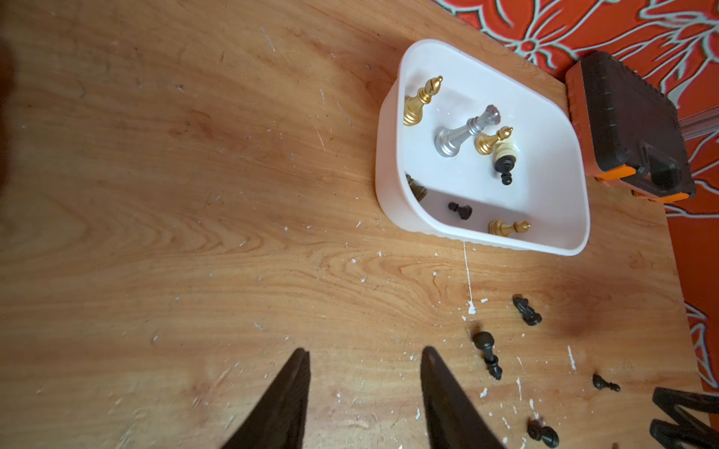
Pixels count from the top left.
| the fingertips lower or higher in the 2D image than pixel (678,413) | higher |
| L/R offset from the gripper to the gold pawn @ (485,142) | 14.7 cm right |
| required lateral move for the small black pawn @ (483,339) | right |
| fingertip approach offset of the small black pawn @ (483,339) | 11.0 cm |
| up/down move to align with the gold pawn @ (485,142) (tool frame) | 2.6 cm up |
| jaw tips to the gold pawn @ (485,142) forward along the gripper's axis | 24.6 cm |
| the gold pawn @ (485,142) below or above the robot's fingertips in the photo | above |
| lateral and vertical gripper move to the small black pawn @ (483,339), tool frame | 11.9 cm right / 12.7 cm down |
